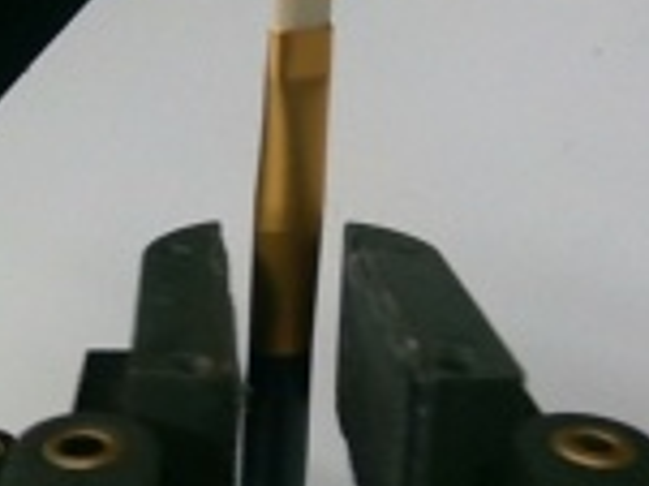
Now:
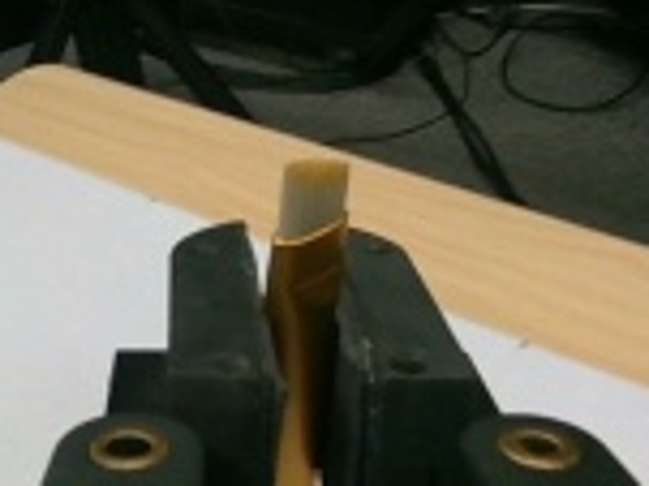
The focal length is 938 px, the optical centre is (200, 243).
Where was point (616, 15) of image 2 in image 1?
out of view
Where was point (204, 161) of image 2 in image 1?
out of view
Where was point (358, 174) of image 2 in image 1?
out of view
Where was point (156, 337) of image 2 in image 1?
[477, 48]
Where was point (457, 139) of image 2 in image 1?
out of view
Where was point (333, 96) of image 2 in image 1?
out of view
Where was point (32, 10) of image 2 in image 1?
out of view
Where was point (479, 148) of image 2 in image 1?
out of view
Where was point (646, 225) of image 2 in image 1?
out of view
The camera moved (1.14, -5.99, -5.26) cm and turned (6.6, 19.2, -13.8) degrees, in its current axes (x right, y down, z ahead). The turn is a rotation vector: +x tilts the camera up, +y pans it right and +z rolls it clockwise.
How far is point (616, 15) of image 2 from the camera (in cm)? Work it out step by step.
Same point in image 1: out of view, so can't triangulate
Depth ≈ 186.0 cm
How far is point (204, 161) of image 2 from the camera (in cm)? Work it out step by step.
Same point in image 1: out of view, so can't triangulate
Depth ≈ 54.4 cm
